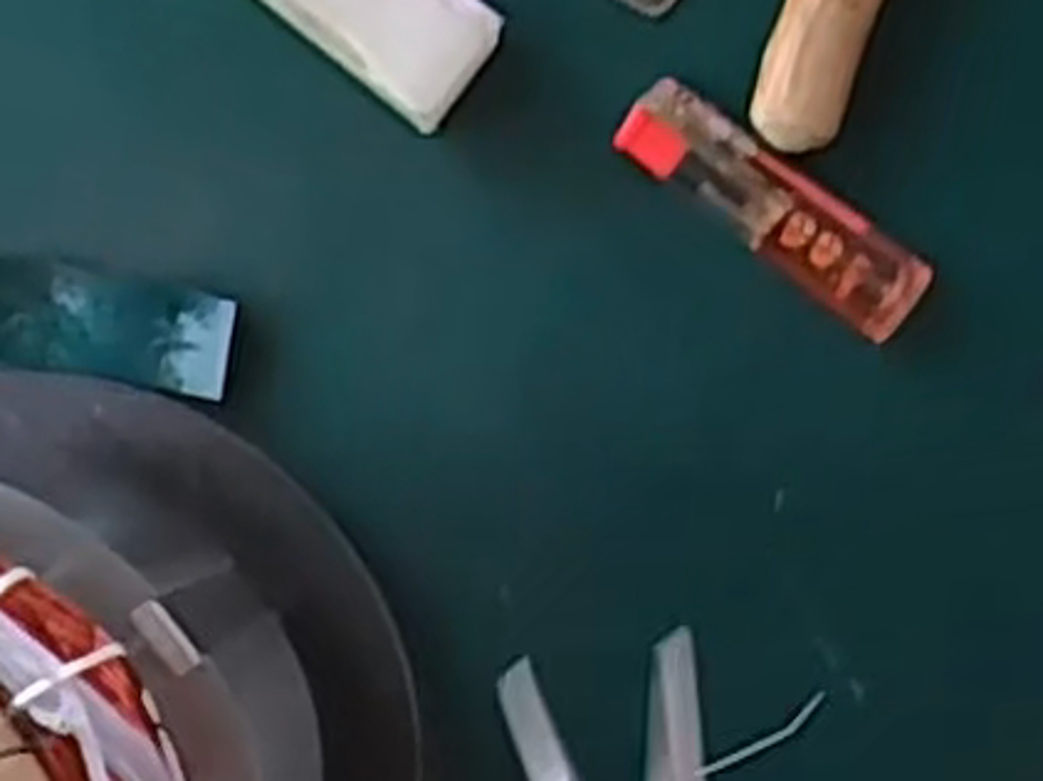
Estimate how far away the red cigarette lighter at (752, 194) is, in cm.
42.7
